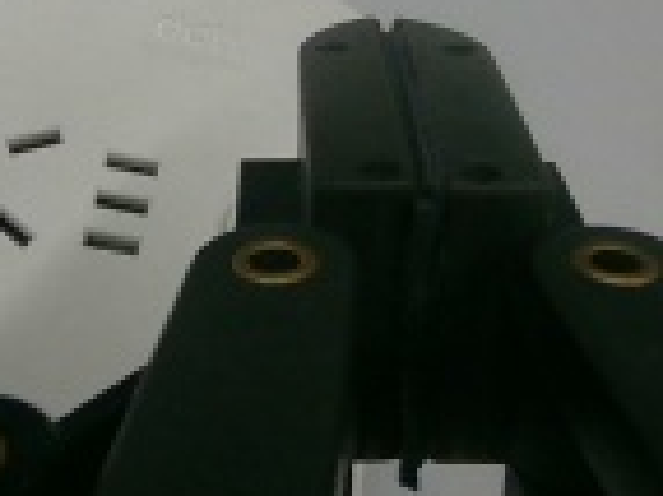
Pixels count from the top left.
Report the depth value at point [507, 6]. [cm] 21.7 centimeters
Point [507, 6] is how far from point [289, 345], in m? 0.165 meters
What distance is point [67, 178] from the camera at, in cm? 14.3 centimeters
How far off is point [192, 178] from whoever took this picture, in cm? 14.8 centimeters
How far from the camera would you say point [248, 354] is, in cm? 6.8 centimeters
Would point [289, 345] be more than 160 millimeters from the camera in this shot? no
